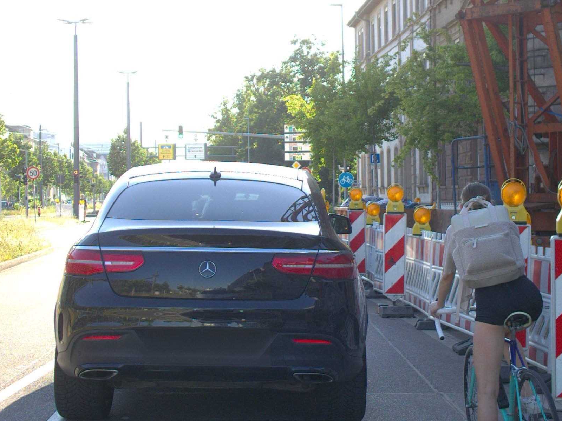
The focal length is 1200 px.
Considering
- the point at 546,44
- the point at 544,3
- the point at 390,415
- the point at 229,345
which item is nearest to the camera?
the point at 229,345

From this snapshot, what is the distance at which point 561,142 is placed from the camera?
15854mm

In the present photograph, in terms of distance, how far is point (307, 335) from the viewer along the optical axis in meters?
7.10

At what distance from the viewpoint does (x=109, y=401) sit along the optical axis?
7609 millimetres

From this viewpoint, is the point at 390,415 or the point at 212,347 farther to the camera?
the point at 390,415

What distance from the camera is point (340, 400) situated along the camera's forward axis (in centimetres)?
711

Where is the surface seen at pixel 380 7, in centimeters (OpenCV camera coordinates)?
(562, -1132, 6767)

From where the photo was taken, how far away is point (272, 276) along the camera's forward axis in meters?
6.96

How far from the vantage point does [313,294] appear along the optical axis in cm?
713

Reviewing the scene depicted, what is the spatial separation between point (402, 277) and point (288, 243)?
8.36m

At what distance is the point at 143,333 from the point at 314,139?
53352 mm

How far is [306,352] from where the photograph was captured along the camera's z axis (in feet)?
23.2

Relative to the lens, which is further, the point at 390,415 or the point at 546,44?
the point at 546,44

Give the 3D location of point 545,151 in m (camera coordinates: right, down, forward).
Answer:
(3.52, -0.78, 16.04)

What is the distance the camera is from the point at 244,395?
25.1ft

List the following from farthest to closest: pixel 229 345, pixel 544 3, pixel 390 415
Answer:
1. pixel 544 3
2. pixel 390 415
3. pixel 229 345

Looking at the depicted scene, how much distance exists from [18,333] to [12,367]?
103 inches

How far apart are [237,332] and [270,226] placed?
70 centimetres

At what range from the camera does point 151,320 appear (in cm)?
705

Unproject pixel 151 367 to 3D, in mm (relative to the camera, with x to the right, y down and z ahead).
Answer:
(-747, 901, 6960)

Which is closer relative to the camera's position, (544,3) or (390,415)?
(390,415)

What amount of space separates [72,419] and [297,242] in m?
1.96

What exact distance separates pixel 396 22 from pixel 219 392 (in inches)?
2286
